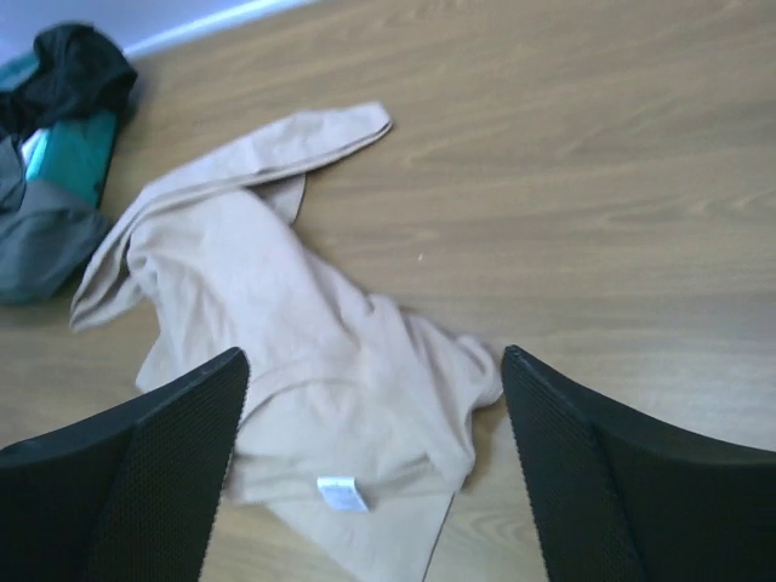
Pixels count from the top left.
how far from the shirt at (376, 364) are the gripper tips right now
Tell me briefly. Straight-line range from the fingertips to the shirt: 215 mm.
